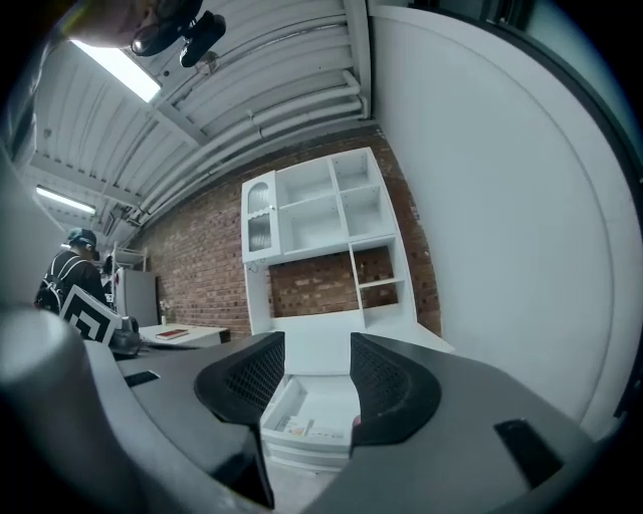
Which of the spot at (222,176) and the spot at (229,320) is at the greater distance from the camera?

Ranking the spot at (222,176) and the spot at (229,320) by depth, the farther comes out as the spot at (222,176).

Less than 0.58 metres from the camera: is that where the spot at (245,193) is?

nope

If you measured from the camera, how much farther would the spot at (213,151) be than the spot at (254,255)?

The depth gap between the spot at (254,255) and the farther spot at (213,151) is 0.272 metres.

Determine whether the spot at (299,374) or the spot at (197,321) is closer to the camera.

Checking the spot at (299,374) against the spot at (197,321), the one with less depth is the spot at (299,374).

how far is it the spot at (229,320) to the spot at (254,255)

The distance separating the spot at (229,320) and the spot at (254,255) is roughly 0.811 metres.

